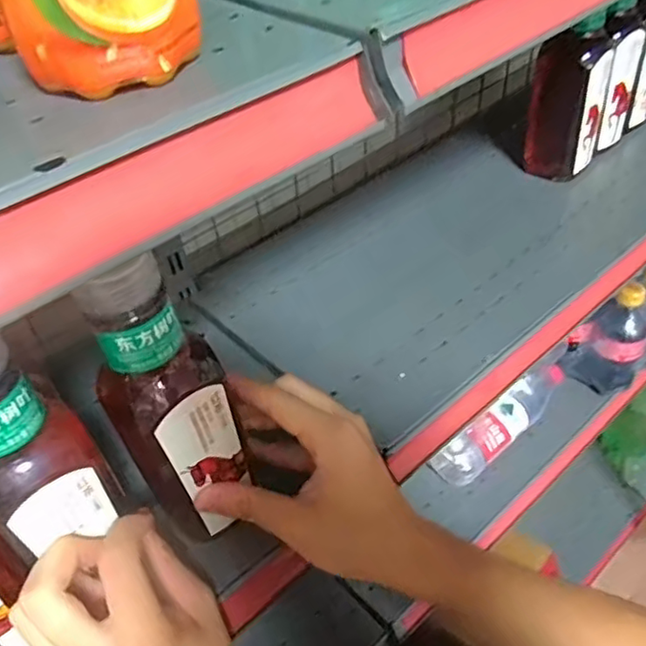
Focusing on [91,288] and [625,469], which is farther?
[625,469]

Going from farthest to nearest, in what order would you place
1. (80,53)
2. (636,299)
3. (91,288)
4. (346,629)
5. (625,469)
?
1. (625,469)
2. (636,299)
3. (346,629)
4. (91,288)
5. (80,53)

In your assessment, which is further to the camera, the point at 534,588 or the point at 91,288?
the point at 534,588

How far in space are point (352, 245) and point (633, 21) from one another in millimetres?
356

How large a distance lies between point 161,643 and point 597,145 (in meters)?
0.638

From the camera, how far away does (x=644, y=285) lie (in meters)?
0.779

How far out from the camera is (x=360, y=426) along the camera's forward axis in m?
0.364

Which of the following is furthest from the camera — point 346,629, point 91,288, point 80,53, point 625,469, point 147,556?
point 625,469

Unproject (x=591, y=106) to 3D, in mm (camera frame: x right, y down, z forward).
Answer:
(262, -209, 614)

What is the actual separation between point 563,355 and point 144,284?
708mm

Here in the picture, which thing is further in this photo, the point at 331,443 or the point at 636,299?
the point at 636,299

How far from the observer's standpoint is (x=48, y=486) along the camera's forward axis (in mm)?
292

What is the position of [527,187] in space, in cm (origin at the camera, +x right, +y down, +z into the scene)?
(21.9, -14.4, 66.9)

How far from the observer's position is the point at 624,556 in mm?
1208

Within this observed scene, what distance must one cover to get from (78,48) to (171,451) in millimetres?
198

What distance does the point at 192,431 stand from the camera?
32.6cm

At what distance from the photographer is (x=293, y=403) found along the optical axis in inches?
14.08

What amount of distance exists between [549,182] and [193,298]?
389 mm

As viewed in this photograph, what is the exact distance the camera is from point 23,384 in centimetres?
27.5

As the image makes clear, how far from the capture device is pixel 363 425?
369 millimetres

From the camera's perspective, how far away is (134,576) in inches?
11.46

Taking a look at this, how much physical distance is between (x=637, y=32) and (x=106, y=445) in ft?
2.037

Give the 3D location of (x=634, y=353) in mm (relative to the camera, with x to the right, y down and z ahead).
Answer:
(405, 42, 802)
